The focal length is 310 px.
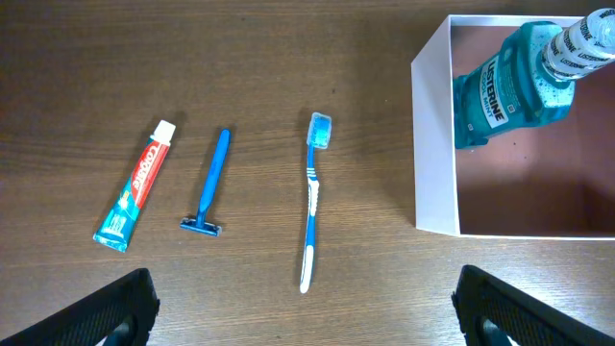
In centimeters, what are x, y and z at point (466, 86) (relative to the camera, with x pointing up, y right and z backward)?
(8.1, 14.7, -28.9)

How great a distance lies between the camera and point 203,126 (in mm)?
347

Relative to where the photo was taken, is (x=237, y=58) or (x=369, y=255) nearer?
(x=369, y=255)

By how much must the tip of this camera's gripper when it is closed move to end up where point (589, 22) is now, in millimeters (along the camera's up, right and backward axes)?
(121, 164, -84)

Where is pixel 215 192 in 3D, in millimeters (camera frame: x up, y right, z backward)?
(-20, -101, -339)

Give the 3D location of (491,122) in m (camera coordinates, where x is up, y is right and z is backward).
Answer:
(0.044, 0.157, -0.266)

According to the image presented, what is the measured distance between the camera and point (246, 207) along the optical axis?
0.34 metres

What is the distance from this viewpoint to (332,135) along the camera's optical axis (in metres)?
0.35

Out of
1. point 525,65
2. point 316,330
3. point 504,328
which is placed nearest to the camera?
point 504,328

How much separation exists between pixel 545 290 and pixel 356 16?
1.216 feet

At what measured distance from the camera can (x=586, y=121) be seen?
0.35 meters

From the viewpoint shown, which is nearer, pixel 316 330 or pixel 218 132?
pixel 316 330

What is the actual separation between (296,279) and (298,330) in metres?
0.05

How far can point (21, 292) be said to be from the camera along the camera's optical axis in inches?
12.72

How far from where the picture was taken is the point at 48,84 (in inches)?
13.80

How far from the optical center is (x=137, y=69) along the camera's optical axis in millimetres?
354

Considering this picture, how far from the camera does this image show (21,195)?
1.099 feet

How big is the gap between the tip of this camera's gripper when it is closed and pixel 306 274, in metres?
0.24

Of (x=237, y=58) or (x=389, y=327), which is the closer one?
(x=389, y=327)

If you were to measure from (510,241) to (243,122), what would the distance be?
0.32 meters

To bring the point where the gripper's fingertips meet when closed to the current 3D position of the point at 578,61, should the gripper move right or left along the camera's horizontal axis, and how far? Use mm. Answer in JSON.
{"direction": "right", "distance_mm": 169}

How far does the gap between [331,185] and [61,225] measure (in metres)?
0.29

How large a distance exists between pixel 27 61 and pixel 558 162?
614 mm

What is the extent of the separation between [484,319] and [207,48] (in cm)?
37.0

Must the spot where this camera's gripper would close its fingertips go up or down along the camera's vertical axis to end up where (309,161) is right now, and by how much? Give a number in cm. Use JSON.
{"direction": "up", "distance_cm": 4.6}

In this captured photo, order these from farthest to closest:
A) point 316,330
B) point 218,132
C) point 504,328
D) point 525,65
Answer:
1. point 218,132
2. point 316,330
3. point 525,65
4. point 504,328

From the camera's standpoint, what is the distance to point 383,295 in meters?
0.33
